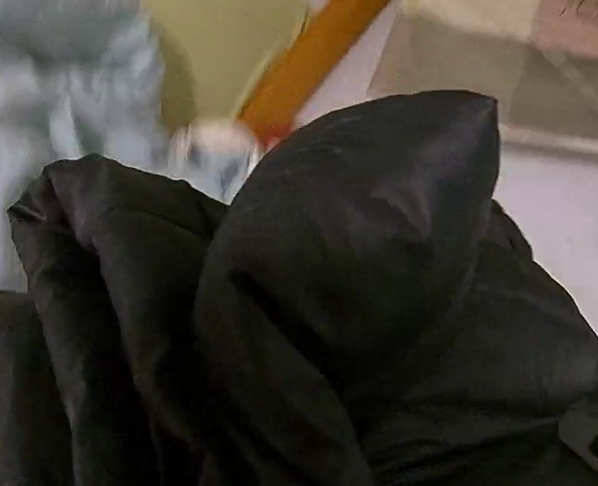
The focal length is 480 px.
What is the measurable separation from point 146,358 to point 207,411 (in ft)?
0.05

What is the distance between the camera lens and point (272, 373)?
0.269 ft

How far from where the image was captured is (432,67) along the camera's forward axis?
824mm

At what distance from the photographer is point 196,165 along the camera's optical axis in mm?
573

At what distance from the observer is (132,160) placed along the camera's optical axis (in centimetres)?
49.5

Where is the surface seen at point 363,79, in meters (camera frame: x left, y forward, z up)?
(-0.144, 1.008, 0.358)

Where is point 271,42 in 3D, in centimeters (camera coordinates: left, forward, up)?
(4.6, 95.8, 42.5)

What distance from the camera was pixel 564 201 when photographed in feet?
2.38

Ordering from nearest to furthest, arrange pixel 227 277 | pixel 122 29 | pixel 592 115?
pixel 227 277
pixel 122 29
pixel 592 115

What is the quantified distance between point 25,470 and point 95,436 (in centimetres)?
1.7

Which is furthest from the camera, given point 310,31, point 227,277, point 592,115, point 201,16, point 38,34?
point 310,31

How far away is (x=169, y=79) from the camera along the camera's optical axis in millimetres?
834

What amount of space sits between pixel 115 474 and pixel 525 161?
2.795 feet

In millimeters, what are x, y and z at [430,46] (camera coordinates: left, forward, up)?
(-249, 837, 376)

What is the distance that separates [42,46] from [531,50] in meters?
0.74

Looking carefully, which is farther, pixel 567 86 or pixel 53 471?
pixel 567 86

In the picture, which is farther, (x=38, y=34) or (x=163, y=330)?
(x=38, y=34)

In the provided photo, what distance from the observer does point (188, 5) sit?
77.6 centimetres

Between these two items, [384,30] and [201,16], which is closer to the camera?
[201,16]

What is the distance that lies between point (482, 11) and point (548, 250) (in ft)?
1.49

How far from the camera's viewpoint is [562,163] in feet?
2.44

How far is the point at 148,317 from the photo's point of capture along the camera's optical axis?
0.09 metres

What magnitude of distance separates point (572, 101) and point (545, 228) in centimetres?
21.8
